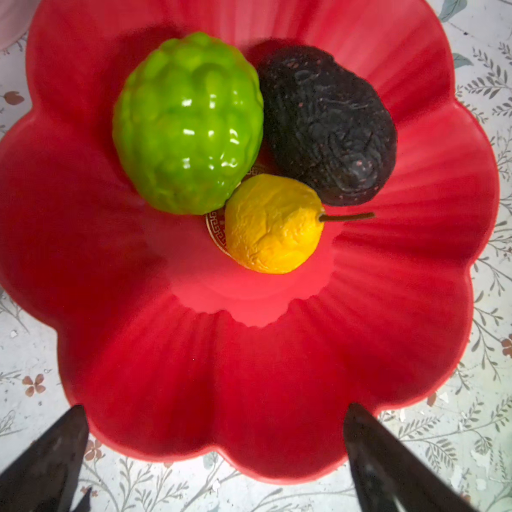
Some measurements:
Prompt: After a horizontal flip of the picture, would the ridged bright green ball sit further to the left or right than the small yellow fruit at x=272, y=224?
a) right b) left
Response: a

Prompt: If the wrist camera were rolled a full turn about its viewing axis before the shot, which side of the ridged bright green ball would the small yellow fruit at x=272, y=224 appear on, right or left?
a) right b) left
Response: a

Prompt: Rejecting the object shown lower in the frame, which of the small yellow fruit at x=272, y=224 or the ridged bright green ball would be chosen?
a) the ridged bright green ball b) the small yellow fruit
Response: a

